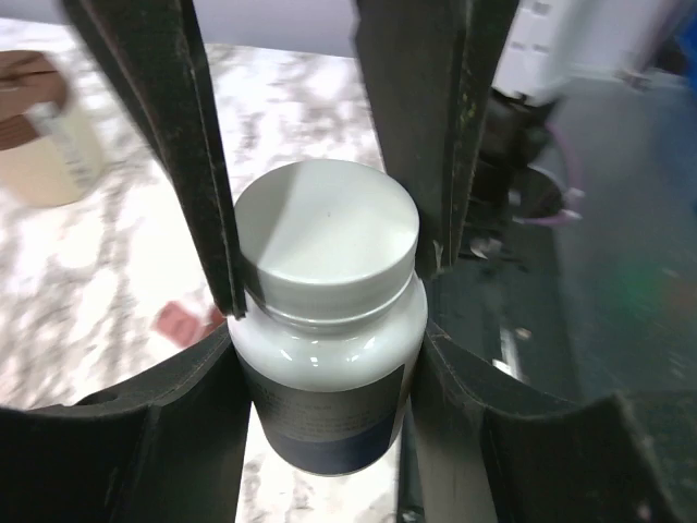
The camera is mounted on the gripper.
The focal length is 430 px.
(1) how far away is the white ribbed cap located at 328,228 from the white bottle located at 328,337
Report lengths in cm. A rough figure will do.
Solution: approx. 2 centimetres
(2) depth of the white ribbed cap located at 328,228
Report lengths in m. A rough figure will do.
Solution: approx. 0.09 metres
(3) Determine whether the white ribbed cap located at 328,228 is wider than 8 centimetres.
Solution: no
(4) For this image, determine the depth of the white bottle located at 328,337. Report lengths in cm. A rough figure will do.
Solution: approx. 9 centimetres
